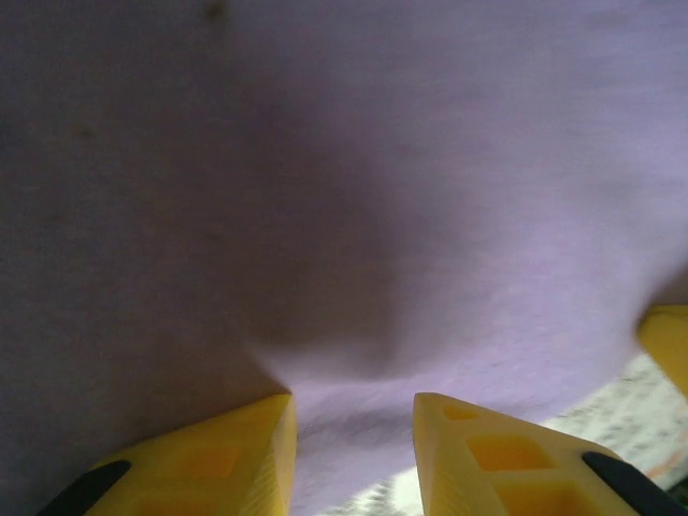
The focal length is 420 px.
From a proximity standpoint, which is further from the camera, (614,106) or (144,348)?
(614,106)

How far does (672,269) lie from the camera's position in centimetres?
17.2

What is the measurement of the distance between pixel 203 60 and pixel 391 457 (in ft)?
0.40

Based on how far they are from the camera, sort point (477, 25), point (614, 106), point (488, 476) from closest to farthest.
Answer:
point (488, 476) < point (477, 25) < point (614, 106)

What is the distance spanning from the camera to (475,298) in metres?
0.12

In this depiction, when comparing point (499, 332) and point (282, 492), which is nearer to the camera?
point (282, 492)

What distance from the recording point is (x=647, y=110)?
121mm

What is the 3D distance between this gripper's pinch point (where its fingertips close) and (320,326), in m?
0.02

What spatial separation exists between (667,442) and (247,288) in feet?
1.27

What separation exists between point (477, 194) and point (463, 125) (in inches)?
0.71

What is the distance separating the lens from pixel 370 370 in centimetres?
10.4

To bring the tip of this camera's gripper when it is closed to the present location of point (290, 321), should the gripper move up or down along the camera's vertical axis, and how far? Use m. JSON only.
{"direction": "up", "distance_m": 0.021}

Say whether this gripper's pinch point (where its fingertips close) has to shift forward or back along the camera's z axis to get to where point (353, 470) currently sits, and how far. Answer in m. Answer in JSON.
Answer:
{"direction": "forward", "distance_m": 0.030}

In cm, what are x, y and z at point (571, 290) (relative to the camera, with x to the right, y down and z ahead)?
(7.9, 1.1, 14.7)

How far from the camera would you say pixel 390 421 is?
0.12 metres

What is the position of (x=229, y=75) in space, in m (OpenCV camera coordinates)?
(-0.018, -0.028, 0.065)

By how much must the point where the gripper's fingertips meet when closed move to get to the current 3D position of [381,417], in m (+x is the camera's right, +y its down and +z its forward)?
(0.007, 0.010, 0.023)

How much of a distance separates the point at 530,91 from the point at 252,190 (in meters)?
0.07

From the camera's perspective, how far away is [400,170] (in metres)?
0.09

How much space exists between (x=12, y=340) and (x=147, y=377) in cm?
2.1

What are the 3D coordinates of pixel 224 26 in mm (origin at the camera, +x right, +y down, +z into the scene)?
(-18, -35, 62)

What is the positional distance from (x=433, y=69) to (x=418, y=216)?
0.03 m

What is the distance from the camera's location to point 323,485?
0.12 m

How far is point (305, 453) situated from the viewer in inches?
4.26

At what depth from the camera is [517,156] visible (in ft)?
0.34

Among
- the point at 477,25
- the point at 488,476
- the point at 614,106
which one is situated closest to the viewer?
the point at 488,476

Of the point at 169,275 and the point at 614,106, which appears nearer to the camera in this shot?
the point at 169,275
